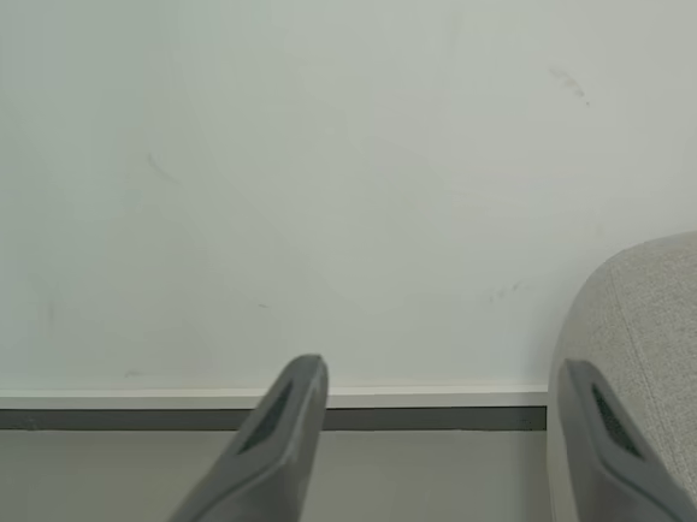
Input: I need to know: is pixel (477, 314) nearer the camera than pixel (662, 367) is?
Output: no
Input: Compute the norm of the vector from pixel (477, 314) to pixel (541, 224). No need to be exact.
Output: A straight line from pixel (477, 314) to pixel (541, 224) would be 13cm long.
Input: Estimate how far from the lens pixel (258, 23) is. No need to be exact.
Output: Seen from the camera, pixel (258, 23) lies at a depth of 59cm.
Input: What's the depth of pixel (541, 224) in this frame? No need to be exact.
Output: In this image, the depth of pixel (541, 224) is roughly 61cm.
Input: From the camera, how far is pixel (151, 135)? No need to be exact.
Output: The depth of pixel (151, 135) is 66cm.
